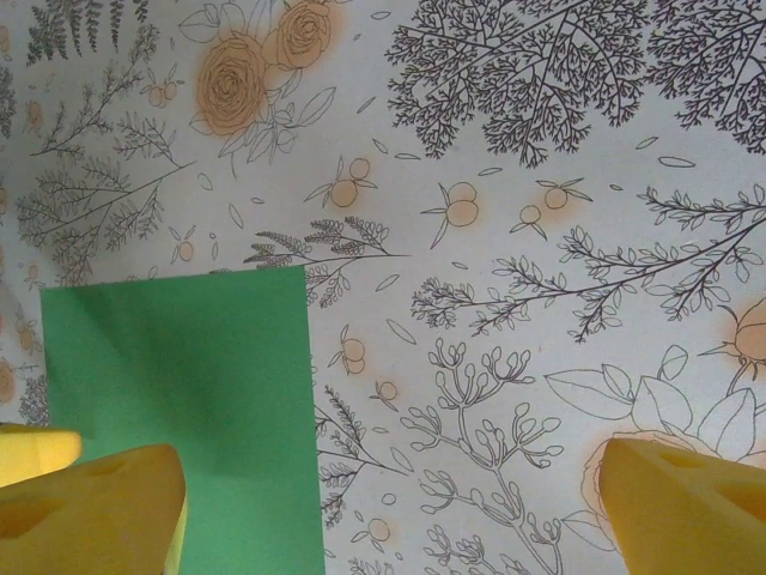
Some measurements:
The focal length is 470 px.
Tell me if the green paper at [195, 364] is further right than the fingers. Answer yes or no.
no
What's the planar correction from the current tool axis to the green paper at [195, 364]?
Left 90 millimetres / down 54 millimetres.
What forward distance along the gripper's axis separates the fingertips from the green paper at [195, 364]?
115 millimetres.
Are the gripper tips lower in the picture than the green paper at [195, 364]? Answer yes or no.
Yes.
